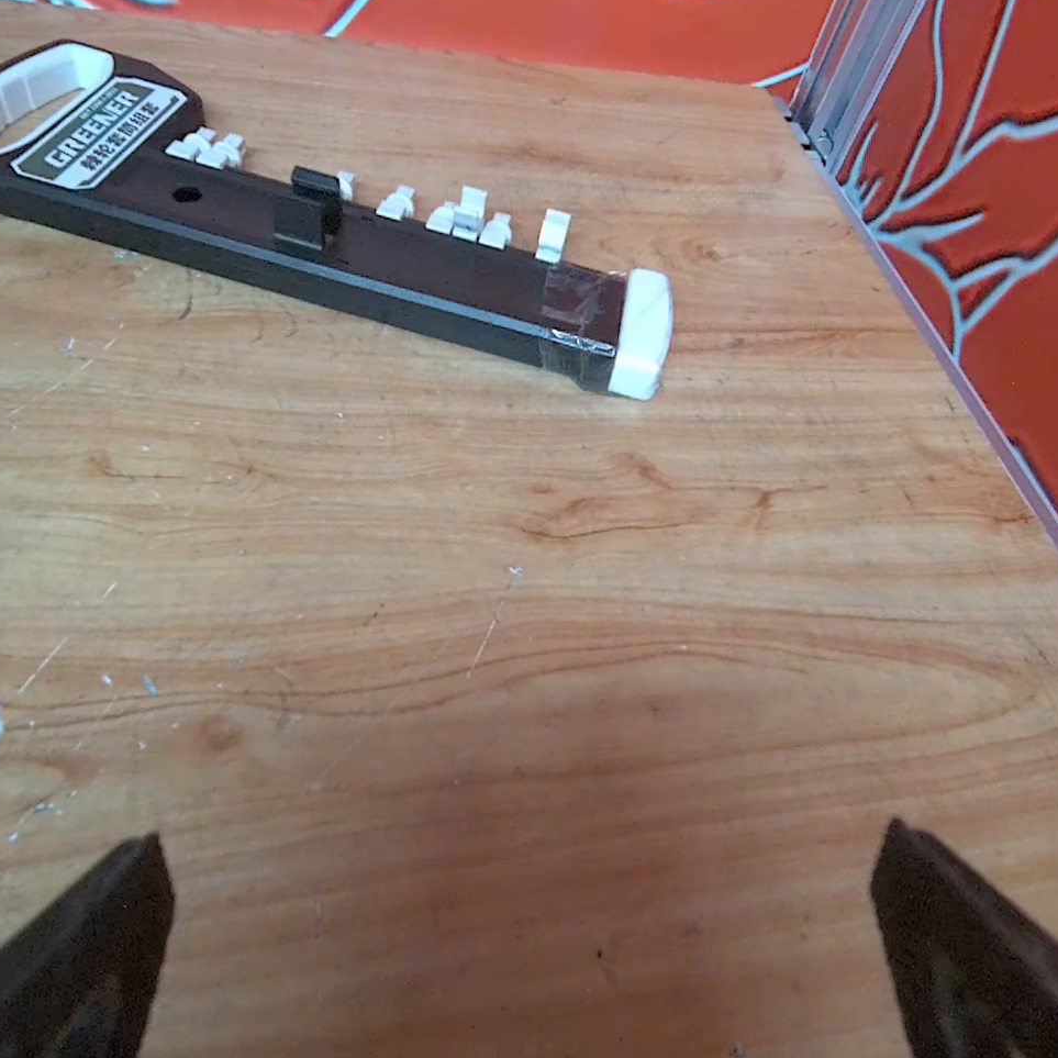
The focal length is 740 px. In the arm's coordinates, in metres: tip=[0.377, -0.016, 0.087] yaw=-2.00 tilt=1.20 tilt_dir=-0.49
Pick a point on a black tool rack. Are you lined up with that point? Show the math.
Black tool rack: pixel (288, 222)
Going straight down, the gripper lands at: (468, 979)
Offset right in the image ~ -0.076 m
Offset up in the image ~ 0.197 m
Image right, in the arm's axes = (cos(yaw), sin(yaw)) = (cos(-2.00), sin(-2.00)) = (-0.416, -0.909)
Image up, in the arm's axes = (-sin(yaw), cos(yaw)) = (0.909, -0.416)
Move = offset right * image right + offset up * image up = -0.076 * (-0.416, -0.909) + 0.197 * (0.909, -0.416) = (0.211, -0.013) m
Target = tip + move = (0.377, -0.016) + (0.211, -0.013) = (0.588, -0.029) m
Distance to move = sqrt(0.211**2 + (-0.013)**2) = 0.211 m
Lined up (within 0.02 m)? 0.211 >= 0.02, so no
